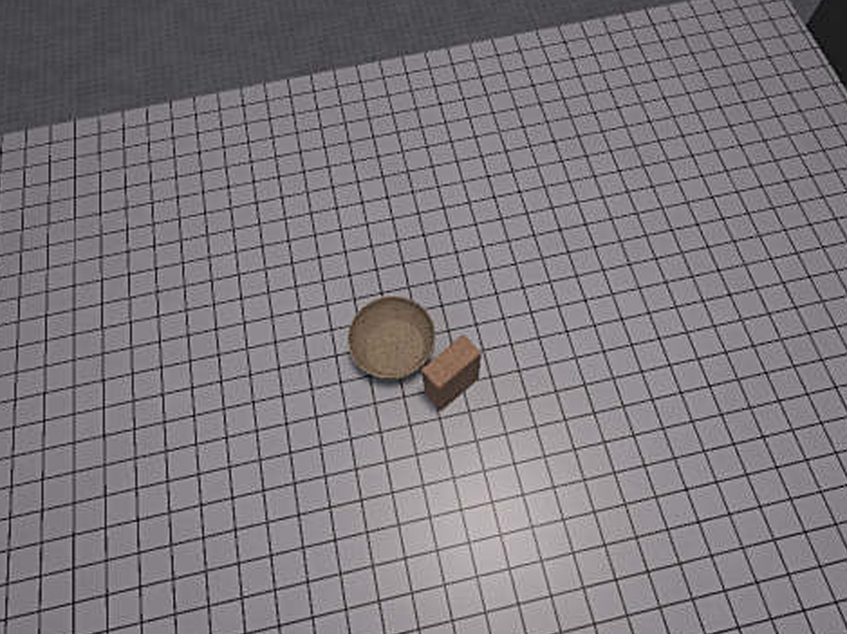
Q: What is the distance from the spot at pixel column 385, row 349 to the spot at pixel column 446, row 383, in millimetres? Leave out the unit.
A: 80
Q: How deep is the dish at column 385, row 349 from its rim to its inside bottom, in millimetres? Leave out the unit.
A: 21
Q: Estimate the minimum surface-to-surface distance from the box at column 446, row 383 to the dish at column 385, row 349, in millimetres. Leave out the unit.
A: 11
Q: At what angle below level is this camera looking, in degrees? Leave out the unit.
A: 66
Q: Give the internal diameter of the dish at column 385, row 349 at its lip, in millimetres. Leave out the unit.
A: 61
